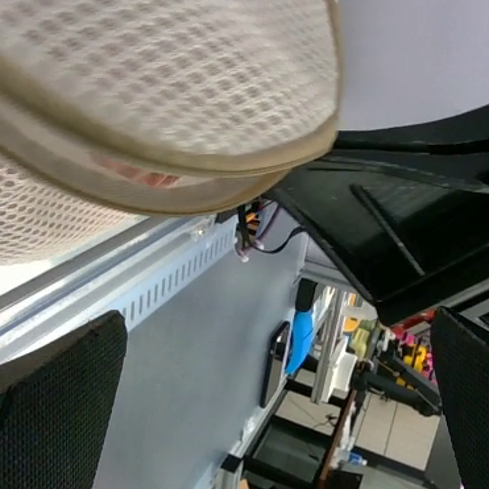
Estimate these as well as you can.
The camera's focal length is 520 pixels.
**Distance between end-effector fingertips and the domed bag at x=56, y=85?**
83mm.

